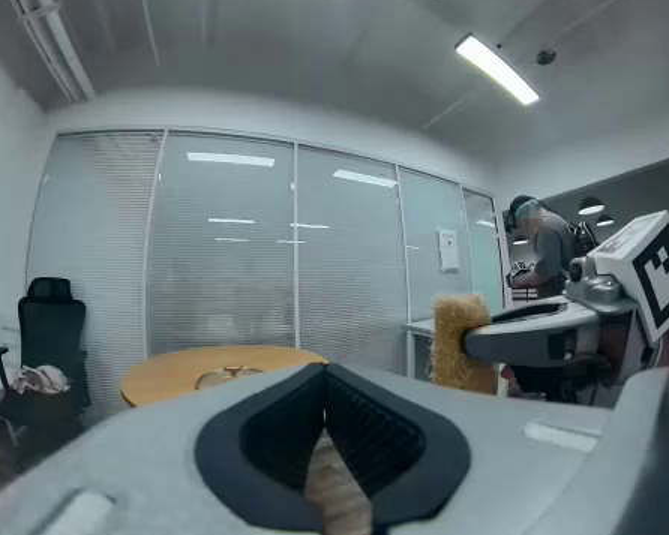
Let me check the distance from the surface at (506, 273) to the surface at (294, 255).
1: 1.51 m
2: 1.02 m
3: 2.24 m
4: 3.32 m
4
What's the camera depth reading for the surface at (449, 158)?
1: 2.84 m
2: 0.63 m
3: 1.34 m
1
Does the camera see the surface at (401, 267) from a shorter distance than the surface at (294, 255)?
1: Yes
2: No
2
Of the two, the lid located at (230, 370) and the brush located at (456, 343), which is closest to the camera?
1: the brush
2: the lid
1
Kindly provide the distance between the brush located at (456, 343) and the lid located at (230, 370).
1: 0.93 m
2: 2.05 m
1
